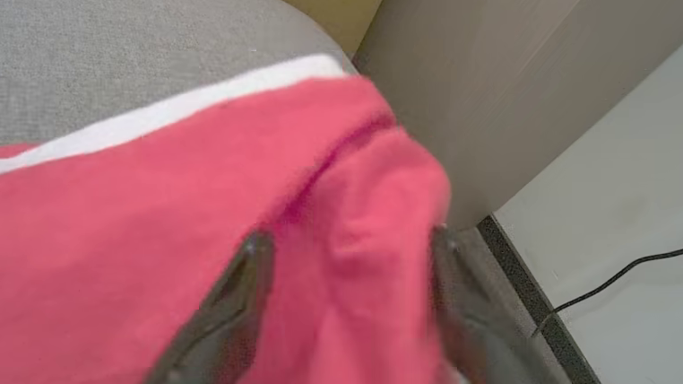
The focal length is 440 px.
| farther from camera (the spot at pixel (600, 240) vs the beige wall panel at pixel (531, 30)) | spot at pixel (600, 240) |
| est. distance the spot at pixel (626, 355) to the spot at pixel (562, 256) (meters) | 0.16 |
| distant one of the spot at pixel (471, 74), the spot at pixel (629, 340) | spot at pixel (629, 340) |
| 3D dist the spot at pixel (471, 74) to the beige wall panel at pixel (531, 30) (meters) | 0.08 |
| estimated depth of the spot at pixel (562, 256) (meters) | 0.70 |
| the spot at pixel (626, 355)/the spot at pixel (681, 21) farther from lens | spot at pixel (626, 355) |
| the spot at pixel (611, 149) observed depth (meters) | 0.62 |
